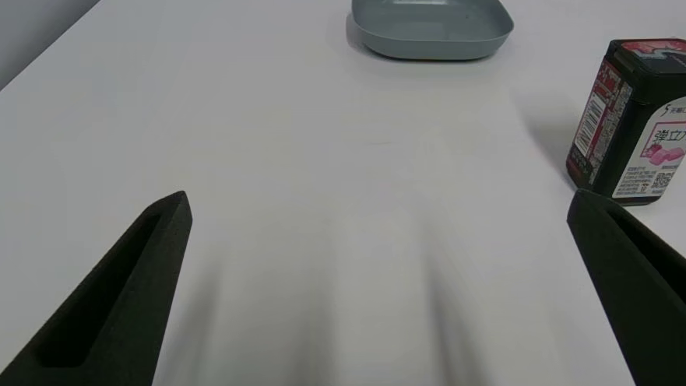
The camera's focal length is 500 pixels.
[request] Which is closer to the camera if you compare the surface at <307, 310> and the surface at <108, 361>? Tell me briefly.
[reply] The surface at <108, 361>, by the look of it.
[request] Which is closer to the camera if you compare the surface at <284, 184> and the surface at <257, 356>? Tell me briefly.
[reply] The surface at <257, 356>, by the look of it.
[request] Camera-to-surface at <189, 192> range? Roughly is fine. Tell me briefly.
[reply] Its depth is about 29 centimeters.
[request] Tell me the distance between the camera and the surface at <480, 229>. Roughly is fine. Tell me briefly.
[reply] Approximately 26 centimeters.
[request] how far away is the surface at <564, 192> from the camera in this shot
Roughly is fine. Tell me briefly.
[reply] The camera is 29 centimeters from the surface at <564, 192>.
